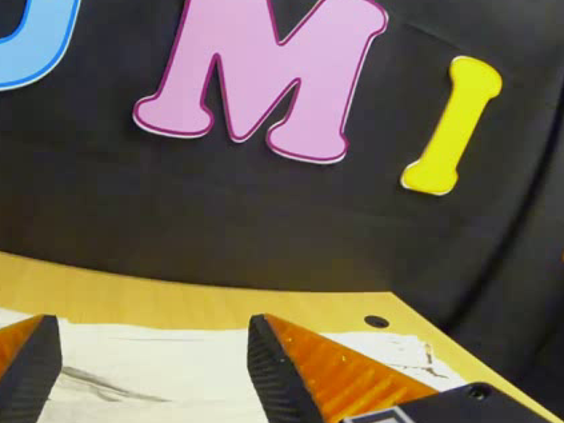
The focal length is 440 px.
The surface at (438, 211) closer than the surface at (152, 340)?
no
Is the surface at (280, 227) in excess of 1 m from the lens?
no
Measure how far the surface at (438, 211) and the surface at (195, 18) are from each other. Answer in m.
~0.602 m
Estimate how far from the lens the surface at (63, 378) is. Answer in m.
~0.431 m
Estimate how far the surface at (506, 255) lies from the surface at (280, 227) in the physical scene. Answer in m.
~0.586 m
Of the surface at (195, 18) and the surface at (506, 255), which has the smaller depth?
the surface at (195, 18)
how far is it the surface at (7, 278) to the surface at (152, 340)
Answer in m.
~0.275 m
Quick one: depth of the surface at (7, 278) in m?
~0.595 m
